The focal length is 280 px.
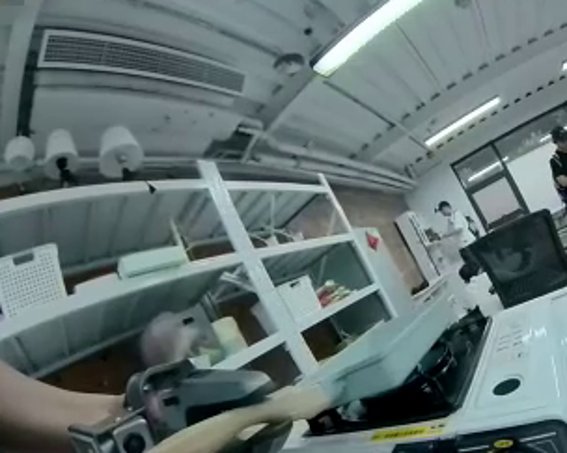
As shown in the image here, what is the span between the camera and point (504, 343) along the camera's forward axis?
0.686ft

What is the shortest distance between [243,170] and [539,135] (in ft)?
14.56

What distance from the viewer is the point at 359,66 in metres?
2.60

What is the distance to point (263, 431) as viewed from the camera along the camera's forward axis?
183mm

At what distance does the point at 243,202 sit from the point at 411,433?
5.624 feet

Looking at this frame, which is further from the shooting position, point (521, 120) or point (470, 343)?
point (521, 120)

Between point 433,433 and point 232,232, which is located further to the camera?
point 232,232

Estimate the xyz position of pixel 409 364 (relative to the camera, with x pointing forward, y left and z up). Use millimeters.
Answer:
(208, -104, -119)

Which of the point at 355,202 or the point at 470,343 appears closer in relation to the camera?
the point at 470,343

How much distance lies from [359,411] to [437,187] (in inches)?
197.18

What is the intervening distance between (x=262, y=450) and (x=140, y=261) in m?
1.02

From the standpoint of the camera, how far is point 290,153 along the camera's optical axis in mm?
2937

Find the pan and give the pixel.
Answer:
(400, 332)

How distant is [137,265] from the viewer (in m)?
1.05

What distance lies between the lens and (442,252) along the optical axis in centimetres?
417.5

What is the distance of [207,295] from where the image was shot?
1.80 metres

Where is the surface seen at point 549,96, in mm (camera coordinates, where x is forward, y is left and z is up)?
(3290, -3882, 2518)

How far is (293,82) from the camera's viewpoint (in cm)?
242.8
